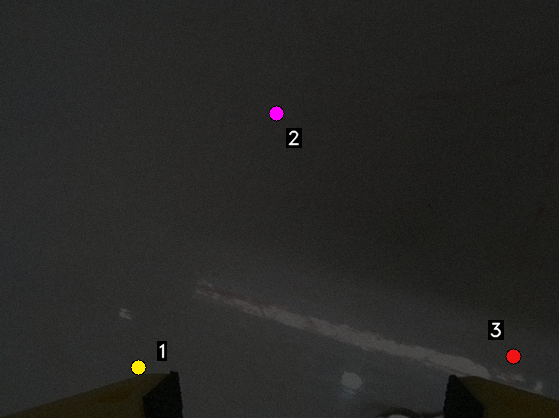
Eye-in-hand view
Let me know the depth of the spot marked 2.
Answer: 14.0 cm
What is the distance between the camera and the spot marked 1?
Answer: 17.5 cm
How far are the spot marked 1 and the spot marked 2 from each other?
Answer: 11.0 cm
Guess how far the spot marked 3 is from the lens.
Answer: 12.2 cm
